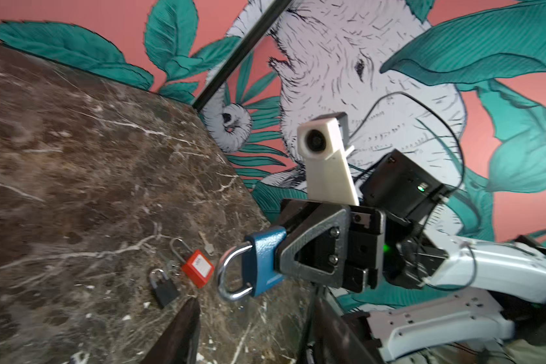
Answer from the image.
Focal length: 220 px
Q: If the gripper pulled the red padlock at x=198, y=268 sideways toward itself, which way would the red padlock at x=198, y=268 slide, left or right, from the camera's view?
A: right
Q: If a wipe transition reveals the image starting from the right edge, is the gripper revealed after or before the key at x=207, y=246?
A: before
